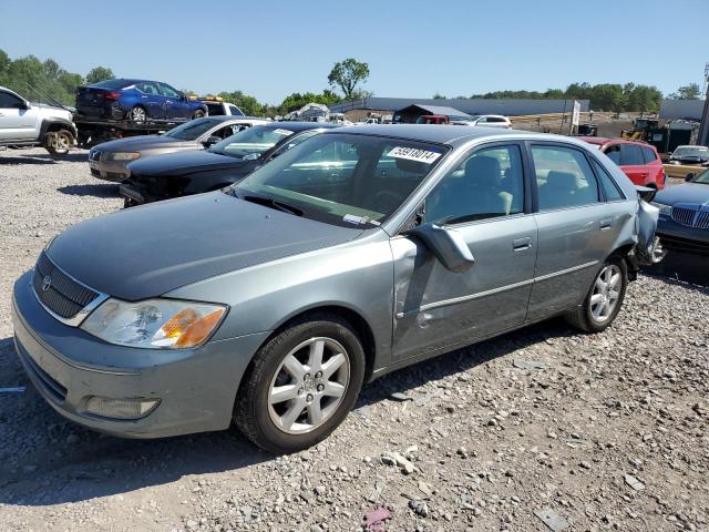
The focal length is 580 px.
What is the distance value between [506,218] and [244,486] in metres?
2.30

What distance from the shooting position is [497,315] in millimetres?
3852

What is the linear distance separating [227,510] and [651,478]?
7.14 feet

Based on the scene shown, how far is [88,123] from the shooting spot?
1582cm

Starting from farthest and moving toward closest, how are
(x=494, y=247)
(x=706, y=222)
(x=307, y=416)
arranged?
(x=706, y=222)
(x=494, y=247)
(x=307, y=416)

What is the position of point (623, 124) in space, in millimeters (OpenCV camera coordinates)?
(27020, -14206, 58531)

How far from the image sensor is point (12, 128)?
14102 millimetres

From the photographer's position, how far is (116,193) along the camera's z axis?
34.9ft

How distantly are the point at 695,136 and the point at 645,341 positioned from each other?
44745mm

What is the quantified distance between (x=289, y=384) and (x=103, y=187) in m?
9.77

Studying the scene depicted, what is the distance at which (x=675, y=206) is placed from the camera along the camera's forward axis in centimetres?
759

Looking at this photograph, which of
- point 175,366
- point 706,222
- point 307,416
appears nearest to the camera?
point 175,366

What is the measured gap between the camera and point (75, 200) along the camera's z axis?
31.8ft

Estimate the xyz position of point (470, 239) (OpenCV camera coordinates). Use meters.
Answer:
(0.70, -0.16, 3.53)

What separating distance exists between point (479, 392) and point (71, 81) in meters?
83.3

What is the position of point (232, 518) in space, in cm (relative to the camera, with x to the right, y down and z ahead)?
(-53, 110, 253)

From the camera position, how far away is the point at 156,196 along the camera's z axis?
7.17 meters

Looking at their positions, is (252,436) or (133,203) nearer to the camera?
(252,436)

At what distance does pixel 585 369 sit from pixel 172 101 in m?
16.0

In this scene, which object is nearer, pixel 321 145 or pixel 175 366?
pixel 175 366

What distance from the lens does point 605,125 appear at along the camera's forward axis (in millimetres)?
58375

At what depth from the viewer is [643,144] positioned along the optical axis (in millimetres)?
12539
